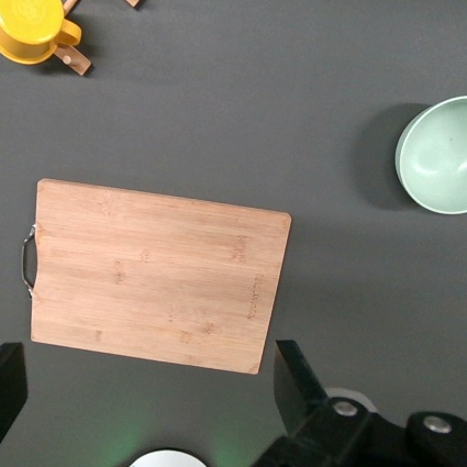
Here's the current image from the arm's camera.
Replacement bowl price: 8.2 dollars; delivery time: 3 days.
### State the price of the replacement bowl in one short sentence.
The replacement bowl costs 8.2 dollars.

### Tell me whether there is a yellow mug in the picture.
Yes, there is a yellow mug in the picture.

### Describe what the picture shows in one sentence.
A wooden cutting board with a metal handle lies on a gray surface, with a yellow mug, a pale green bowl and dark gripper parts near the edges of the view.

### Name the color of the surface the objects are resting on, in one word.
Gray

